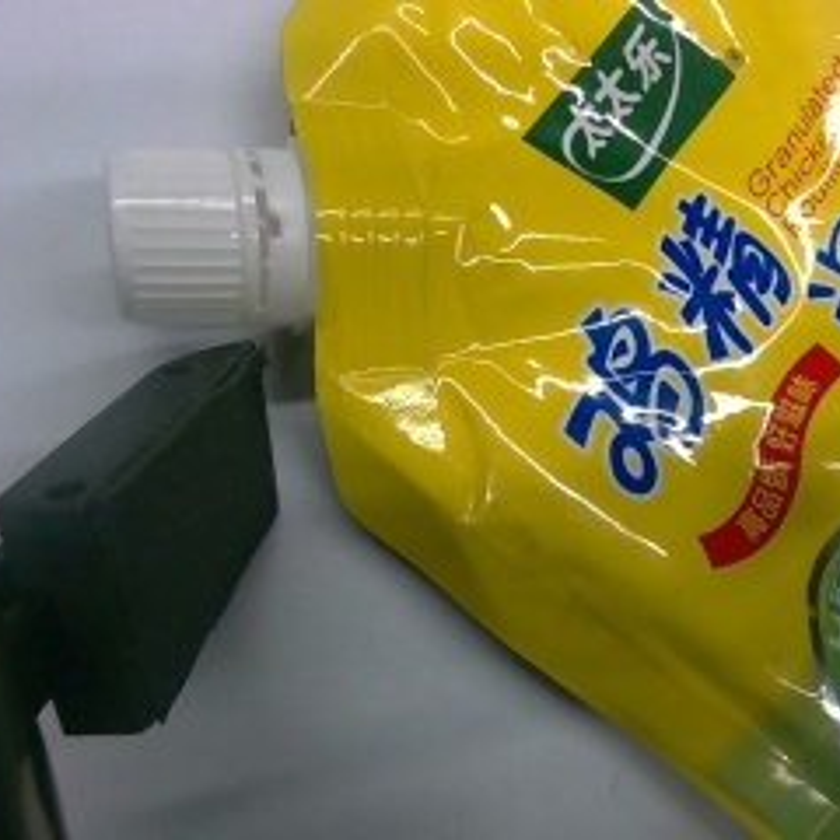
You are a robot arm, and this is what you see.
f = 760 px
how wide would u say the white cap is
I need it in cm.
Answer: Looks like 2.1 cm.
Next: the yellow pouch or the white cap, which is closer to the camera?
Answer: It's the white cap.
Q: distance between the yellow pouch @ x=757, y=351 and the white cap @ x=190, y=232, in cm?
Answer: 7.5 cm
